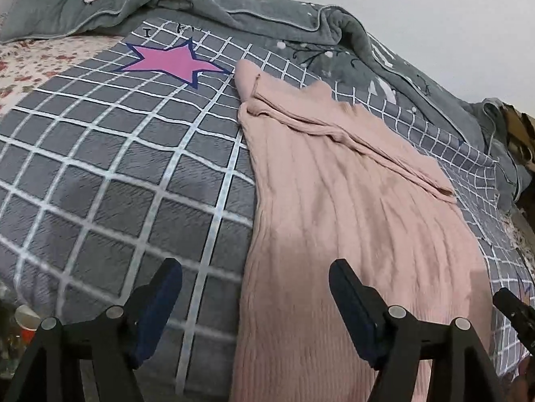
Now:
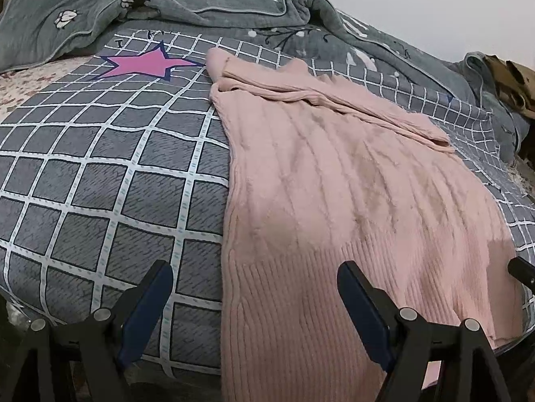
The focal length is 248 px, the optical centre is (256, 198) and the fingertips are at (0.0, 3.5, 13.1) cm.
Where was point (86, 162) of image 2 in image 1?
[110, 178]
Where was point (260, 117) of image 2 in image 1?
[286, 150]
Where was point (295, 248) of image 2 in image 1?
[308, 299]
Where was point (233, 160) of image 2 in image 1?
[260, 202]
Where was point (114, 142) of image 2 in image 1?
[141, 159]
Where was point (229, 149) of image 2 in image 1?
[255, 186]
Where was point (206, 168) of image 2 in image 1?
[233, 207]
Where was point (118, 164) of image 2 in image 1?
[146, 188]
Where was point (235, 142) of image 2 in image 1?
[262, 180]
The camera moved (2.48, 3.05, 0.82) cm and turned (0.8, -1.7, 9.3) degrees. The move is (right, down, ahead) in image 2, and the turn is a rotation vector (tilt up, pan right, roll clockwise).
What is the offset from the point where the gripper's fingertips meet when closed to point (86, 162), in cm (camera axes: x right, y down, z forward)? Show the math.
Match in image 1: (110, 178)
Lens distortion: too large to triangulate
Depth by eye ≈ 15.1 cm
Right of the camera ≈ -12.6 cm
Down from the camera ≈ -2.6 cm
From the fingertips = (right, down, depth) - fingertips = (-12.6, -2.6, 15.1) - (0.0, 3.5, 13.1) = (-12.6, -6.1, 2.0) cm
Between the fingers? no
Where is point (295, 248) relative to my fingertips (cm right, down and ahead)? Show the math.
Match in image 1: (308, 299)
Lens distortion: too large to triangulate
Depth by eye ≈ 13.6 cm
Right of the camera = (x - centre x) × depth / focal length = (295 - 256) × 13.6 / 248 = 2.1 cm
Down from the camera = (y - centre y) × depth / focal length = (248 - 198) × 13.6 / 248 = 2.7 cm
From the fingertips = (right, down, depth) - fingertips = (2.1, 2.7, 13.6) - (0.0, 3.5, 13.1) = (2.1, -0.8, 0.5) cm
Between the fingers? maybe
